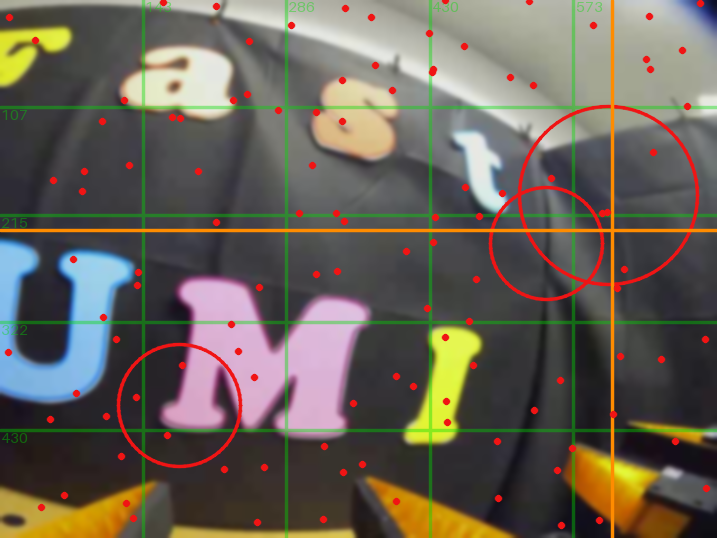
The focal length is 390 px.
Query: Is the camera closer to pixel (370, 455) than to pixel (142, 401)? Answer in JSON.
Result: {"answer": false}
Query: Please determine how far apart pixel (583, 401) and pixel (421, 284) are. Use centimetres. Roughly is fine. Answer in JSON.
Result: {"answer_cm": 54}
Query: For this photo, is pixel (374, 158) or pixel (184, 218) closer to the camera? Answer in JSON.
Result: {"answer": "pixel (184, 218)"}
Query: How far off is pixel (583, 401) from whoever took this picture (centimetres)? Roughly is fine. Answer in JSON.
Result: {"answer_cm": 77}
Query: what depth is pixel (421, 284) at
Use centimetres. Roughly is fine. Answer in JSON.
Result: {"answer_cm": 75}
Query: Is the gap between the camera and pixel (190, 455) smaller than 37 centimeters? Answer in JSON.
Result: {"answer": false}
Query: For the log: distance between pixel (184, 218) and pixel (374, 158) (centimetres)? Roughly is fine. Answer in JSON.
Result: {"answer_cm": 40}
